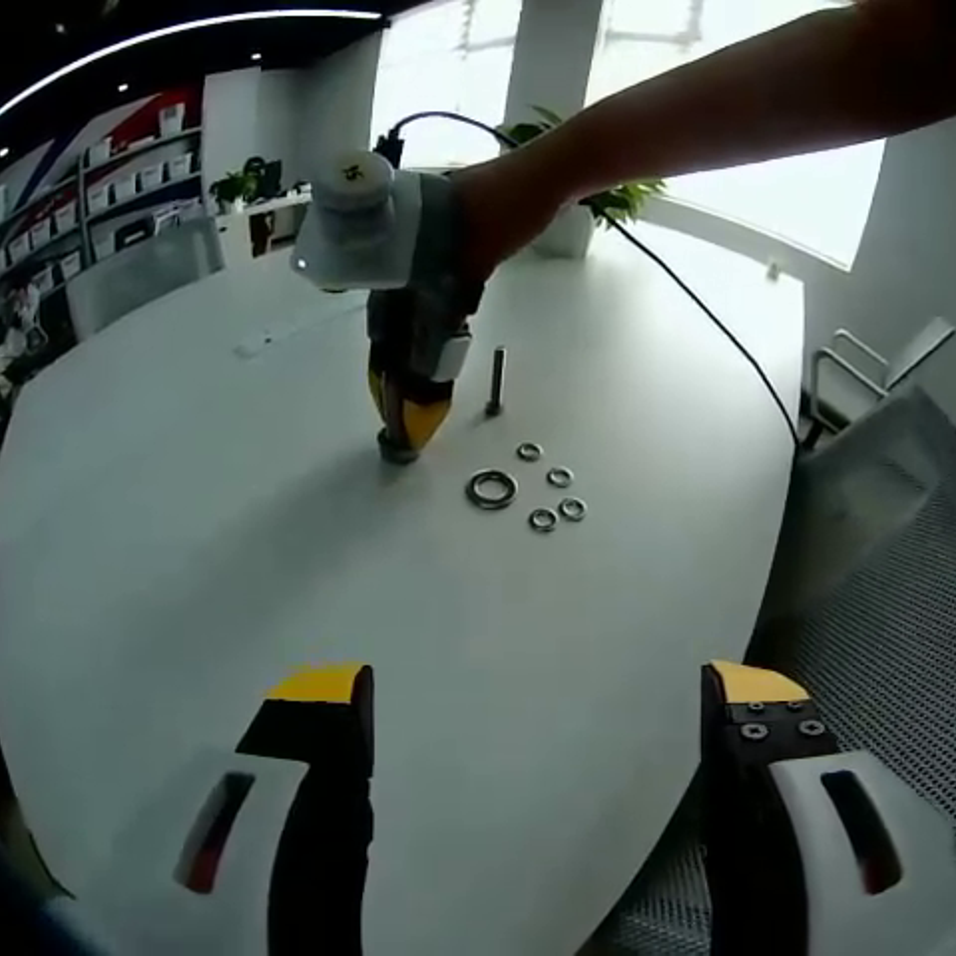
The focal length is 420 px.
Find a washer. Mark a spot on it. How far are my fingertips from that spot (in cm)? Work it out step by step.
Where the fingertips would meet: at (537, 686), depth ~ 11.6 cm
Washer: at (490, 502), depth ~ 28.7 cm
Forward = object depth - fingertip depth = 28.7 - 11.6 = 17.1 cm
Right of the fingertips ~ -2.7 cm
Down from the fingertips ~ -4.9 cm
Straight-line distance = sqrt(forward**2 + right**2 + down**2) = sqrt(17.1**2 + (-2.7)**2 + (-4.9)**2) = 18.0 cm
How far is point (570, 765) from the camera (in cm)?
17.0
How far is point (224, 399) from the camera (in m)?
0.350
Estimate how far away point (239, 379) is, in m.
0.378
